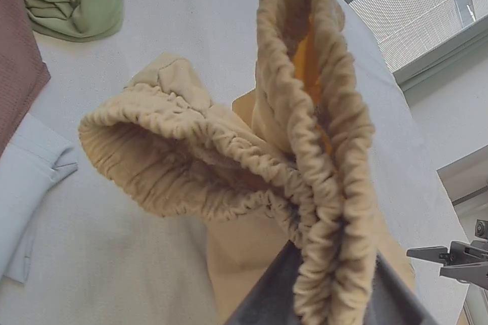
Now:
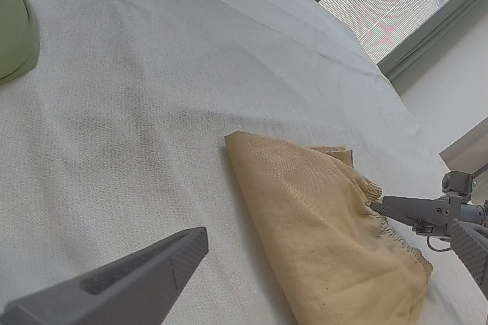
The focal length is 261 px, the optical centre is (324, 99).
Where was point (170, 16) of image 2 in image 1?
[230, 3]
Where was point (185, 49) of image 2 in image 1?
[242, 36]
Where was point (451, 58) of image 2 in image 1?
[465, 79]
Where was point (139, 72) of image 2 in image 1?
[206, 51]
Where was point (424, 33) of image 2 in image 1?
[444, 51]
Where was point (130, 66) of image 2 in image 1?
[199, 45]
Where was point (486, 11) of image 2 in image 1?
out of view
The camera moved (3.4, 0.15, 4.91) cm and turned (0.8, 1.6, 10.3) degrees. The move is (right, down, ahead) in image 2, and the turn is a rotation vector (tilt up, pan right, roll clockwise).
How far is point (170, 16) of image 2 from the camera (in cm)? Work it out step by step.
Same point in image 1: (230, 3)
Lens distortion: too large to triangulate
Estimated depth ≈ 31.4 cm
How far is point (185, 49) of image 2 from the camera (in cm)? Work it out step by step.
Same point in image 1: (242, 36)
Lens distortion: too large to triangulate
Estimated depth ≈ 29.7 cm
